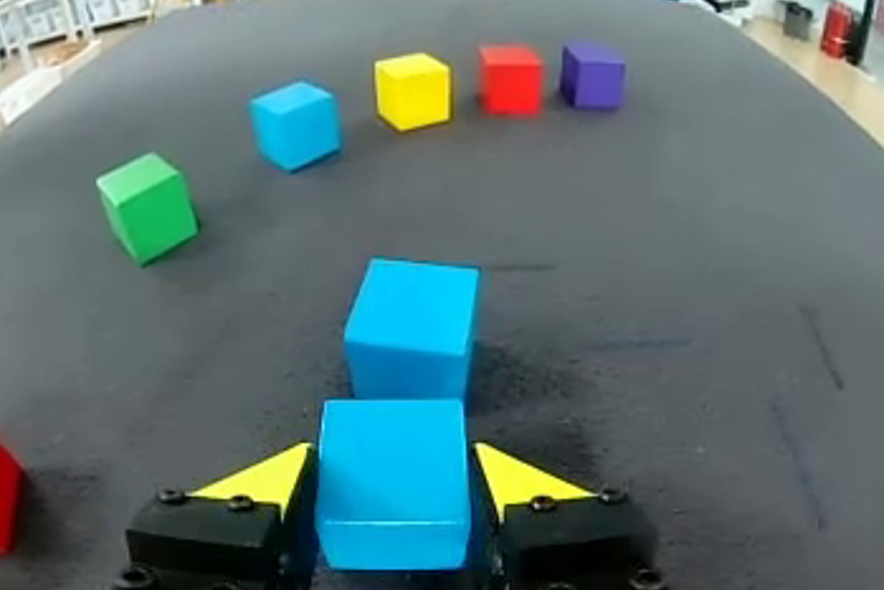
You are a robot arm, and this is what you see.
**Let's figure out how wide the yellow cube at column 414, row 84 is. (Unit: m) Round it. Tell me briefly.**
0.04m, roughly.

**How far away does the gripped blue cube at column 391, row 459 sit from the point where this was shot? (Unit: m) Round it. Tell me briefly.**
Its depth is about 0.10m.

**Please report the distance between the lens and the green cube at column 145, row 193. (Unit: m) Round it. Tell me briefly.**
The depth is 0.19m.

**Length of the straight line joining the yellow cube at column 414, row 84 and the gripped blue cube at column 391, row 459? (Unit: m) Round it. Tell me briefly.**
Best guess: 0.21m.

